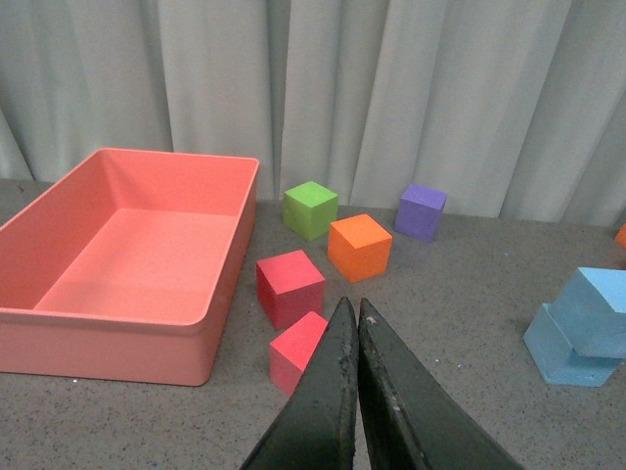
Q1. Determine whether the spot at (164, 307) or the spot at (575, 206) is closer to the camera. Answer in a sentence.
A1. Of the spot at (575, 206) and the spot at (164, 307), the one nearer the lens is the spot at (164, 307).

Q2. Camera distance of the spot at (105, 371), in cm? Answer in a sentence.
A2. The distance between the camera and the spot at (105, 371) comes out to 36.6 cm.

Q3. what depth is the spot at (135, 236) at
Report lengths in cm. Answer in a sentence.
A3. From the viewpoint of this photo, the spot at (135, 236) is 57.8 cm away.

